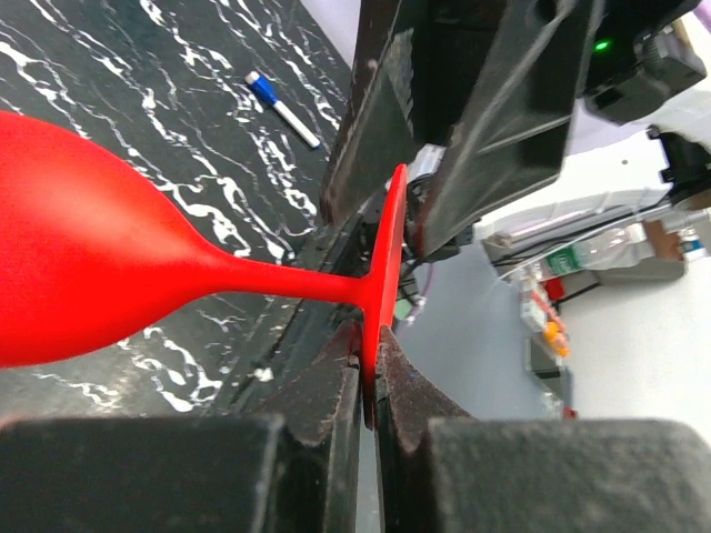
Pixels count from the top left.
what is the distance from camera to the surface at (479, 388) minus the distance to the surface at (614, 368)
-1.836 metres
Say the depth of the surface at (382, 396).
0.087 metres
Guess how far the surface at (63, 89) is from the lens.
0.380 metres
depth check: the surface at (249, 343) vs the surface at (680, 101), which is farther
the surface at (249, 343)
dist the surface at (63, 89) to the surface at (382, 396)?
0.406 metres
